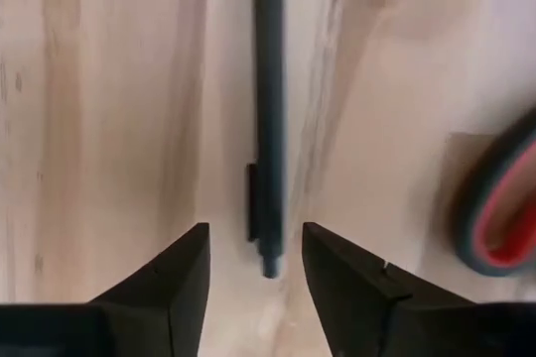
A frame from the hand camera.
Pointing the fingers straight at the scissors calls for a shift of 0.09 metres to the right and 0.01 metres down.
